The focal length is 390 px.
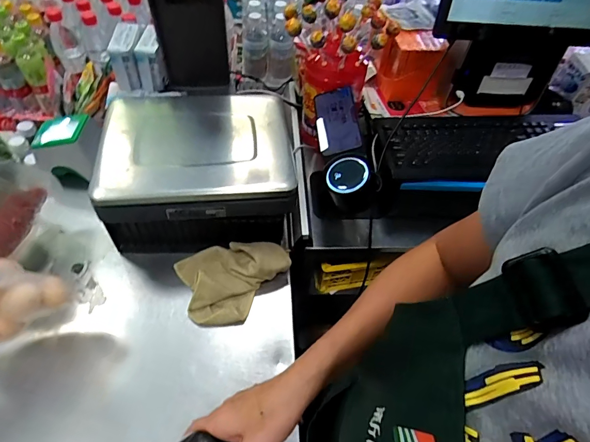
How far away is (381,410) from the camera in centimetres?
31.9

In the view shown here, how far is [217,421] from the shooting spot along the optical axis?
37.2cm

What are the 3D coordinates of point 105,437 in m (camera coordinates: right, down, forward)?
(-0.285, 0.326, 0.587)

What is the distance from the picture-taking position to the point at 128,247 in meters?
0.741

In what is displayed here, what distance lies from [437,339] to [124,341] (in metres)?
0.574

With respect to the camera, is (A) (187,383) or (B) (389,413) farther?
(A) (187,383)

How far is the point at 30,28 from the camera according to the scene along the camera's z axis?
0.998 meters

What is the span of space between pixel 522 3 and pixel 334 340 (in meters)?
0.684

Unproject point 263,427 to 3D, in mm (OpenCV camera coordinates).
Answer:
(-28, 186, 351)

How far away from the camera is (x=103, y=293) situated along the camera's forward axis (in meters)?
0.688

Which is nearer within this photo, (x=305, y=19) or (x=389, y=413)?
(x=389, y=413)

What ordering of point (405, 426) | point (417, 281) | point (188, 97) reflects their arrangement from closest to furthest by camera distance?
point (405, 426) → point (417, 281) → point (188, 97)

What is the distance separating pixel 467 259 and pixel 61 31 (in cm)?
102.5

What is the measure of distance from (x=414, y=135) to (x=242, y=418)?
61.5cm

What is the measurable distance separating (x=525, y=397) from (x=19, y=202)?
727mm

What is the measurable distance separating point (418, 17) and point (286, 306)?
2.349ft

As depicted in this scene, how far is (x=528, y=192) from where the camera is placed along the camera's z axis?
28.8 cm

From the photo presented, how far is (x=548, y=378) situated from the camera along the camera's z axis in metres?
0.193

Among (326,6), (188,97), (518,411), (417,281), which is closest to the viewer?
(518,411)

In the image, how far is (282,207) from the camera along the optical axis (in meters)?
0.680

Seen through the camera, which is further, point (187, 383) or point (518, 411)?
point (187, 383)

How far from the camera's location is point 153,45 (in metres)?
0.740

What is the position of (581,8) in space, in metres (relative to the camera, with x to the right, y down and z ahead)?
(0.499, -0.371, 0.680)
